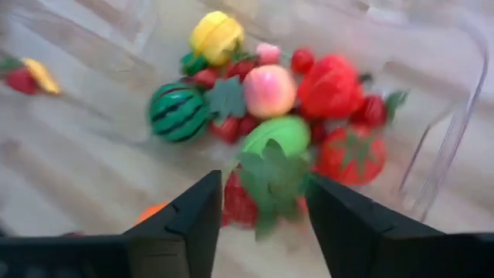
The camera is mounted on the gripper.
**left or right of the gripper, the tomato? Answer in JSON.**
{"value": "right"}

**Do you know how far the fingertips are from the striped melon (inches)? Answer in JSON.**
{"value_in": 5.9}

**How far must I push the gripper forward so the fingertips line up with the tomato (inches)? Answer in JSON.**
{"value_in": 3.8}

